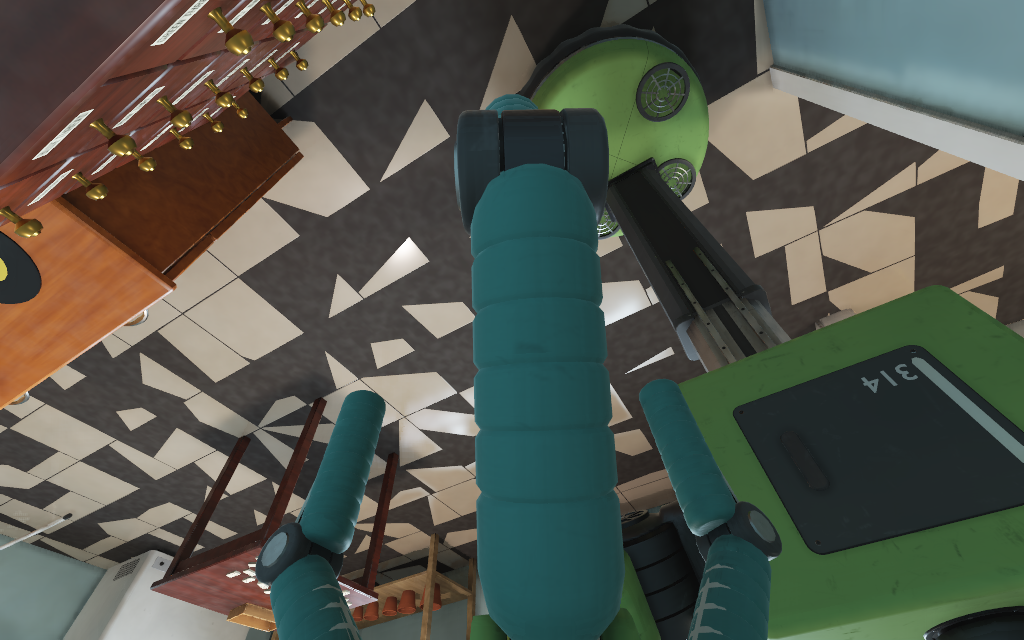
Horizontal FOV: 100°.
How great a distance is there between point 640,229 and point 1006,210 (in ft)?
5.573

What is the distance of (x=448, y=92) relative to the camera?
1.301 meters

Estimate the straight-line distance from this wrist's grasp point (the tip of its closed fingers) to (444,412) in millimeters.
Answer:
2154

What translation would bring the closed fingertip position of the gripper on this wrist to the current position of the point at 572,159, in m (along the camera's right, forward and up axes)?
(0.006, -0.087, 0.019)

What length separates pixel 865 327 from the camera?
39.4 cm

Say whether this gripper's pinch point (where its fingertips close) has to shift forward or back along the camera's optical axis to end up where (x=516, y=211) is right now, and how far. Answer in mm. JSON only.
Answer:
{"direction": "back", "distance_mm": 90}

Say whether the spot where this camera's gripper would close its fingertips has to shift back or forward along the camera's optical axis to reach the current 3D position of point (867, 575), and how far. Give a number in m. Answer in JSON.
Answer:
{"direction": "forward", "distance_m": 0.152}

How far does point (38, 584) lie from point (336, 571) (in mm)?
4355

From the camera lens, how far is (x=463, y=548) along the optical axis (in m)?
3.140

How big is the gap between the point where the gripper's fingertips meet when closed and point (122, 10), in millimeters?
341

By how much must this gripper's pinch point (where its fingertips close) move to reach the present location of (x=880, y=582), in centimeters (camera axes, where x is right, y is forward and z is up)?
(23.7, 14.6, -16.6)

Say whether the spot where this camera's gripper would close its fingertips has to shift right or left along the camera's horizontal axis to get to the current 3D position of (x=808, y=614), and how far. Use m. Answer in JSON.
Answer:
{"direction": "right", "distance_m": 0.196}

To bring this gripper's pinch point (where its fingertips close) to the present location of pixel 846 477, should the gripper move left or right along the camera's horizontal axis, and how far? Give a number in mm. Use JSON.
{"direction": "right", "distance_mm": 251}

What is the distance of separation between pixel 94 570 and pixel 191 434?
193.3cm

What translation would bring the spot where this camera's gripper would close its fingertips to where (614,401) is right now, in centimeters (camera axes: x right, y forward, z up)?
(52.5, 207.8, -41.5)

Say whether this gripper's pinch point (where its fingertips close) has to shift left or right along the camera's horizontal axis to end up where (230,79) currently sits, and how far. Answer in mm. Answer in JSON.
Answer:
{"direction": "left", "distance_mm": 404}

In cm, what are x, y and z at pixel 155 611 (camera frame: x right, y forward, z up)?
(-226.0, 273.2, -184.8)

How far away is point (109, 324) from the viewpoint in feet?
2.530

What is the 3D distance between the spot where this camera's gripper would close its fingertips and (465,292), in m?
1.637

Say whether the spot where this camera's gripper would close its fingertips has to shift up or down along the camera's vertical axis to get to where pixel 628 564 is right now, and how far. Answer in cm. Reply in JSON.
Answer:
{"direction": "down", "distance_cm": 19.5}
